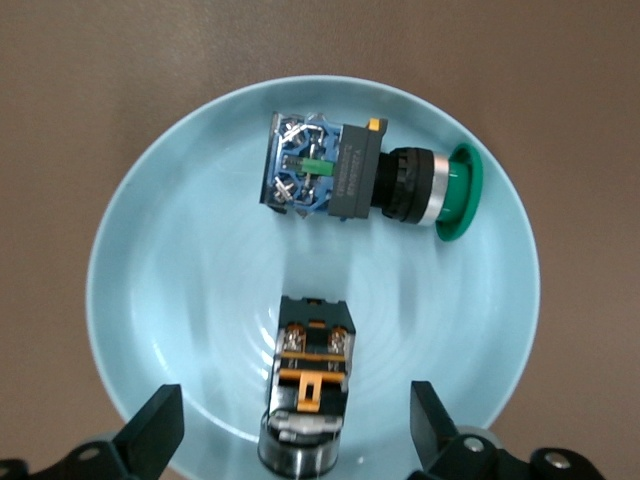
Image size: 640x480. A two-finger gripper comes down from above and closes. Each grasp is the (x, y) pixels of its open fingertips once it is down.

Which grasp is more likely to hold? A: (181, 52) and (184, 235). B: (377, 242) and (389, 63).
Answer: B

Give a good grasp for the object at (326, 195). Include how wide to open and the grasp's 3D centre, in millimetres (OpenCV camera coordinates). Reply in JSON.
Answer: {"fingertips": [[332, 239], [358, 56]], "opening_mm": 74, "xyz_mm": [9, -38, 157]}

